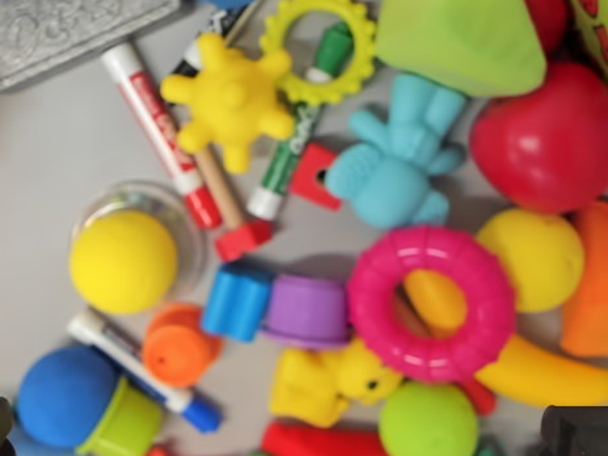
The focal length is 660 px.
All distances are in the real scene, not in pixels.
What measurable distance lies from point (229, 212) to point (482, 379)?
0.190m

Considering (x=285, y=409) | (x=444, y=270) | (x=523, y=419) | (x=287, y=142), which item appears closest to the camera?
(x=444, y=270)

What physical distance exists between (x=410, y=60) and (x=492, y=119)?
57 mm

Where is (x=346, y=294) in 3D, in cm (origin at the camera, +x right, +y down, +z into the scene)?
(2.6, 4.0, 39.8)

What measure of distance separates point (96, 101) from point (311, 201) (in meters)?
0.150

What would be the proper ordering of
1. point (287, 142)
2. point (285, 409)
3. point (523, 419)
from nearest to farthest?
point (287, 142) < point (285, 409) < point (523, 419)

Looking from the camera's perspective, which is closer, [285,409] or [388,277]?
[388,277]

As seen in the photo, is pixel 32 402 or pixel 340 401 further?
pixel 340 401

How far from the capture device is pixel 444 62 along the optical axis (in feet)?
1.111

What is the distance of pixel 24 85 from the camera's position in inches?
15.86

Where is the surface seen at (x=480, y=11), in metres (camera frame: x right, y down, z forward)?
(0.084, -0.103, 0.324)

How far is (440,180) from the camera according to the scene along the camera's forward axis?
419 millimetres

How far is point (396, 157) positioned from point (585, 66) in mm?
125

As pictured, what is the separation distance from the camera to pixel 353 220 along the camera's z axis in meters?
0.428

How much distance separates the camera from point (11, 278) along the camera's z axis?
0.443 meters

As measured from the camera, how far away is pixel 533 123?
0.356m

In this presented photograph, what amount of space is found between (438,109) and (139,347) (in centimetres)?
25.1

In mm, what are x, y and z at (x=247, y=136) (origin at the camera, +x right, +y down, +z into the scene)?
(-32, -51, 374)

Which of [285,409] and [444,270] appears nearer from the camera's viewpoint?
[444,270]

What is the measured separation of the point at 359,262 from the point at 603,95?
15.8 centimetres

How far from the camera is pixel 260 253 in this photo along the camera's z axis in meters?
0.435

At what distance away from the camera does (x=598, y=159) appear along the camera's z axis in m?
0.359

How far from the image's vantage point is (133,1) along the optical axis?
0.379 m
